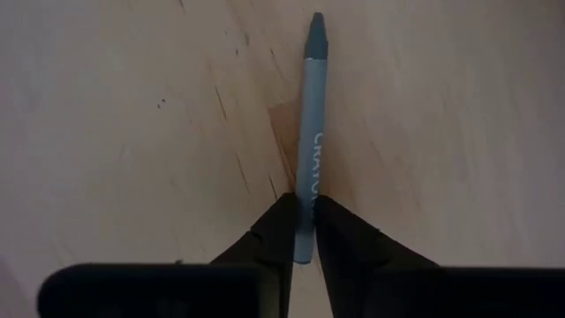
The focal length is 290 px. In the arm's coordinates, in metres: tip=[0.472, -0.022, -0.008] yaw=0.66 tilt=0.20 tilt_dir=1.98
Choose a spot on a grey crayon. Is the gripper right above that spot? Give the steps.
Grey crayon: at (311, 140)
Where the gripper would land: (310, 209)
Gap right in the image ≈ -0.001 m
Gap up in the image ≈ 0.028 m
Image right, in the arm's axes = (cos(yaw), sin(yaw)) = (cos(0.66), sin(0.66)) = (0.790, 0.613)
Image up, in the arm's axes = (-sin(yaw), cos(yaw)) = (-0.613, 0.790)
Move = gap right * image right + gap up * image up = -0.001 * (0.790, 0.613) + 0.028 * (-0.613, 0.790) = (-0.018, 0.022) m
Goal = tip + move = (0.472, -0.022) + (-0.018, 0.022) = (0.454, 0.000) m
Distance to move = sqrt((-0.018)^2 + 0.022^2) = 0.028 m
Lined up (within 0.02 m)? 0.028 >= 0.02, so no
